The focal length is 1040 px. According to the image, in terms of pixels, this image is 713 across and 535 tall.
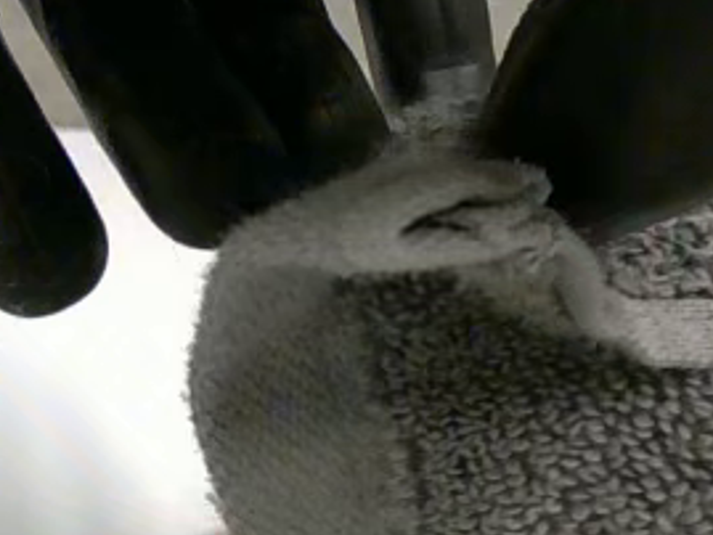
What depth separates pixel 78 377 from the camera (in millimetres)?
305

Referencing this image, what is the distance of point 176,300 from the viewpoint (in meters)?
0.359

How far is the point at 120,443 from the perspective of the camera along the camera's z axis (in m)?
0.276

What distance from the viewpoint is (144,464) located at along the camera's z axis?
0.269 m

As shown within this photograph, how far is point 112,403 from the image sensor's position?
0.964ft
